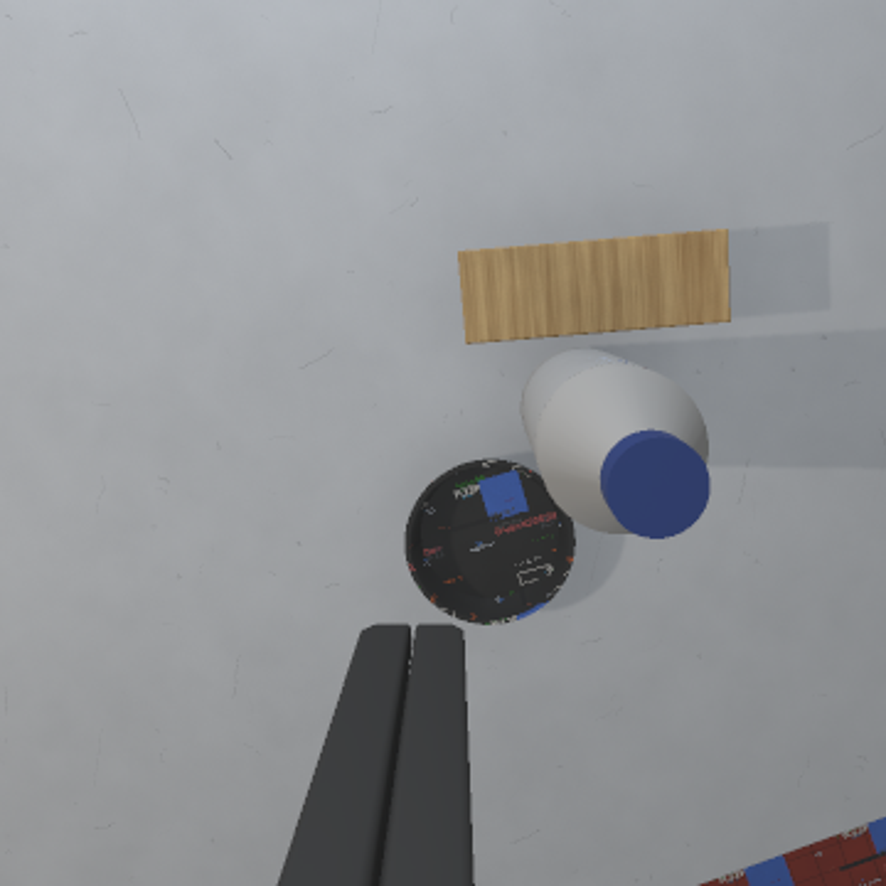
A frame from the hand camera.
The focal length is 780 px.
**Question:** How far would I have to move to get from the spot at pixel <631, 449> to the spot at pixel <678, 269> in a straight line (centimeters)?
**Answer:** approx. 14.6 centimetres

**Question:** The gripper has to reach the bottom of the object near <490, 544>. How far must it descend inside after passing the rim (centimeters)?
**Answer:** approx. 1.9 centimetres

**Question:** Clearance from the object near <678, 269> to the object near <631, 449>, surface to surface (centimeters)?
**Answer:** approx. 0.9 centimetres

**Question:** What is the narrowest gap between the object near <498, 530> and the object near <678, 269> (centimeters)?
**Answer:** approx. 5.8 centimetres

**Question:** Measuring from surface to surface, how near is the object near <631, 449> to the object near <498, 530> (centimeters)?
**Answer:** approx. 0.7 centimetres

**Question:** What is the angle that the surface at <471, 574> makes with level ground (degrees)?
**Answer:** approx. 0 deg

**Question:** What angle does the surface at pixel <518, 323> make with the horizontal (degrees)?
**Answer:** approx. 0 deg

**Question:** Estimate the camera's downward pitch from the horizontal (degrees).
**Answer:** approx. 79 deg

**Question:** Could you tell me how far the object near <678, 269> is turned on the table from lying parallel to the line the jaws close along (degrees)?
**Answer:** approx. 5 deg

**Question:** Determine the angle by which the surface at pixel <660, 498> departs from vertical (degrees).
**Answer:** approx. 90 deg

